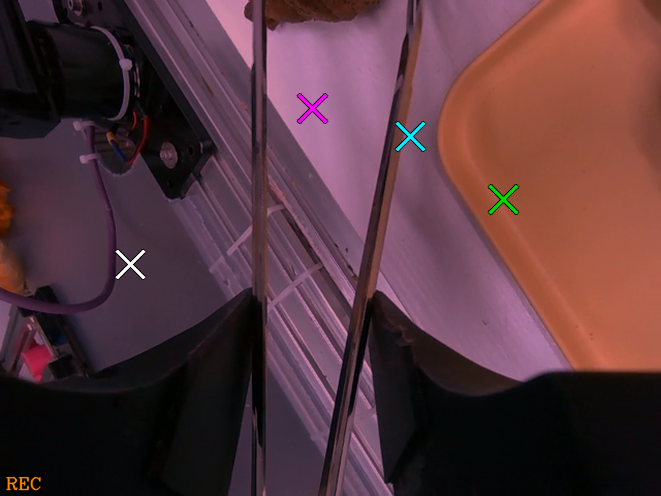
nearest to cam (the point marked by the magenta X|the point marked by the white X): The point marked by the magenta X
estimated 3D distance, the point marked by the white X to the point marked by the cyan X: 326 mm
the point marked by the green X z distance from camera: 180 mm
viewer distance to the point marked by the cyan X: 202 mm
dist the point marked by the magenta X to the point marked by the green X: 117 mm
